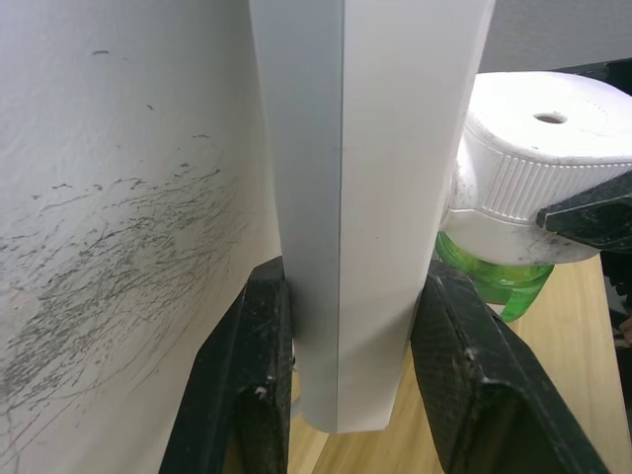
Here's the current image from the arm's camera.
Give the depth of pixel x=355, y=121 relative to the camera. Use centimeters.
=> 5.8 cm.
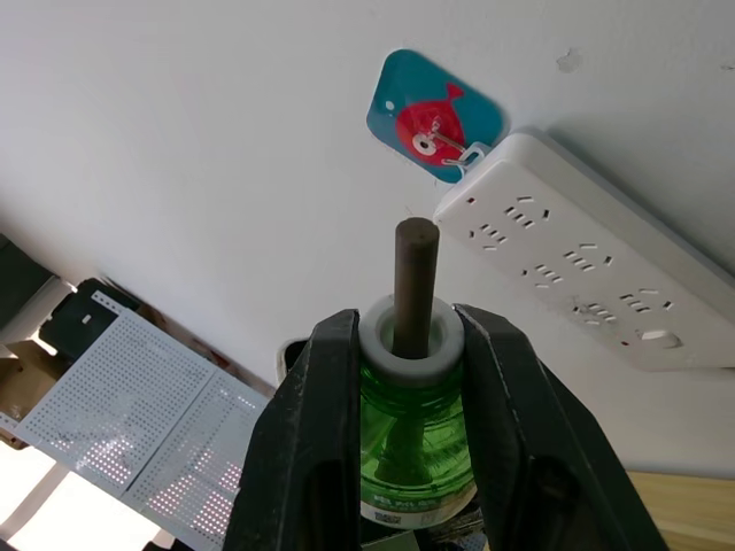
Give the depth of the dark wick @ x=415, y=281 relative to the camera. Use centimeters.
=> 7.6 cm.
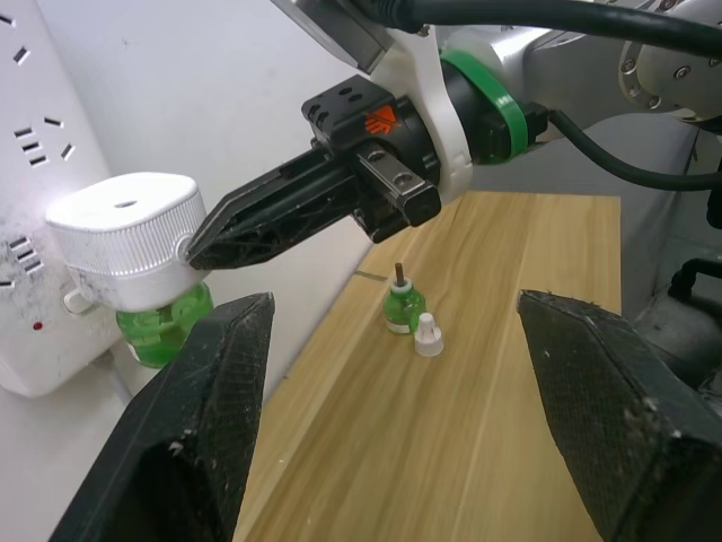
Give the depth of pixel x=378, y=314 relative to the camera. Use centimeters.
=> 50.4 cm.
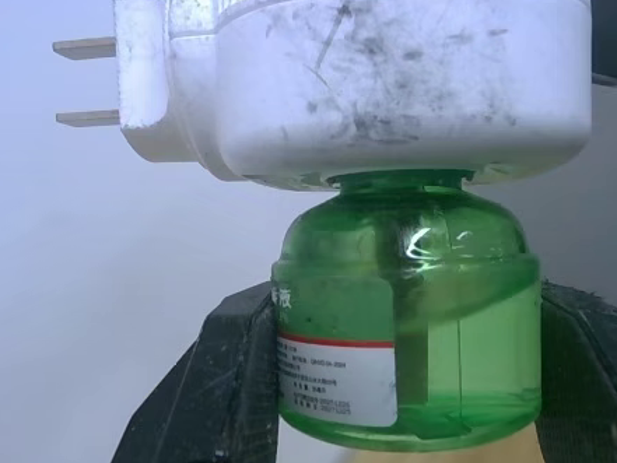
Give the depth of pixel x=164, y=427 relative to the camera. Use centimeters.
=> 6.3 cm.
